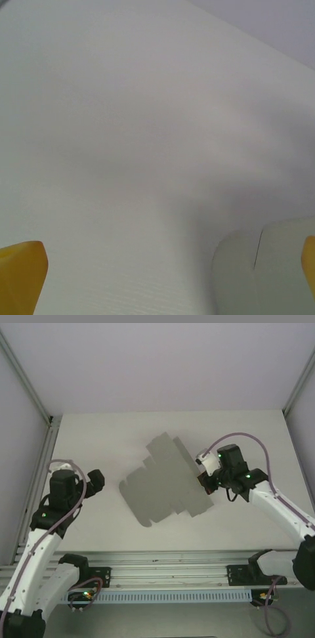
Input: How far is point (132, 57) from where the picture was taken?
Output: 39.4 centimeters
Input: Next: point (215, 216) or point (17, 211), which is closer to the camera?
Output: Point (17, 211)
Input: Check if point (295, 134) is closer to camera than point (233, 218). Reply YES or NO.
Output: NO
